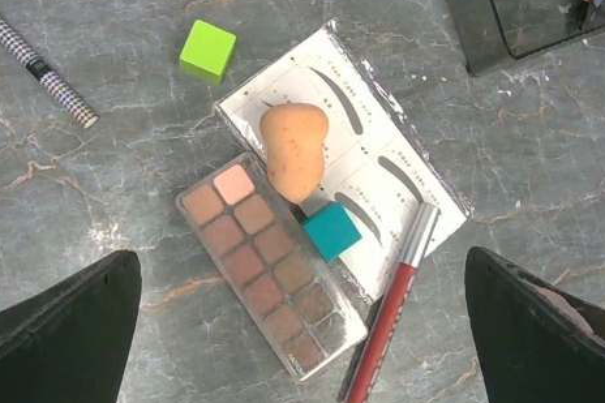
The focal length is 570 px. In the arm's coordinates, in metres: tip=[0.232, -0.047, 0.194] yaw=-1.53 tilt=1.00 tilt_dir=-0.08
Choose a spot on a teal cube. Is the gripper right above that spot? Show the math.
Teal cube: pixel (331, 230)
Where the gripper would land: (242, 257)
Error right in the picture ~ 0.049 m
Error up in the picture ~ 0.015 m
Picture right, in the arm's axes = (cos(yaw), sin(yaw)) = (cos(-1.53), sin(-1.53)) = (0.041, -0.999)
Picture up, in the arm's axes = (-sin(yaw), cos(yaw)) = (0.999, 0.041)
Move = error right * picture right + error up * picture up = 0.049 * (0.041, -0.999) + 0.015 * (0.999, 0.041) = (0.017, -0.048) m
New position = tip + move = (0.232, -0.047) + (0.017, -0.048) = (0.249, -0.095) m
Length of the move = sqrt(0.017**2 + (-0.048)**2) = 0.051 m
Lined up (within 0.02 m)? 0.051 >= 0.02, so no
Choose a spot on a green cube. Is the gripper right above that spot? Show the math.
Green cube: pixel (207, 47)
Where the gripper would land: (242, 257)
Error right in the picture ~ -0.021 m
Error up in the picture ~ 0.114 m
Picture right, in the arm's axes = (cos(yaw), sin(yaw)) = (cos(-1.53), sin(-1.53)) = (0.041, -0.999)
Picture up, in the arm's axes = (-sin(yaw), cos(yaw)) = (0.999, 0.041)
Move = error right * picture right + error up * picture up = -0.021 * (0.041, -0.999) + 0.114 * (0.999, 0.041) = (0.113, 0.026) m
New position = tip + move = (0.232, -0.047) + (0.113, 0.026) = (0.345, -0.021) m
Length of the move = sqrt(0.113**2 + 0.026**2) = 0.116 m
Lined up (within 0.02 m)? 0.116 >= 0.02, so no
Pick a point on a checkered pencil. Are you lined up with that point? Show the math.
Checkered pencil: pixel (69, 99)
Where the gripper would land: (242, 257)
Error right in the picture ~ -0.096 m
Error up in the picture ~ 0.086 m
Picture right, in the arm's axes = (cos(yaw), sin(yaw)) = (cos(-1.53), sin(-1.53)) = (0.041, -0.999)
Picture up, in the arm's axes = (-sin(yaw), cos(yaw)) = (0.999, 0.041)
Move = error right * picture right + error up * picture up = -0.096 * (0.041, -0.999) + 0.086 * (0.999, 0.041) = (0.082, 0.099) m
New position = tip + move = (0.232, -0.047) + (0.082, 0.099) = (0.314, 0.052) m
Length of the move = sqrt(0.082**2 + 0.099**2) = 0.129 m
Lined up (within 0.02 m)? 0.129 >= 0.02, so no
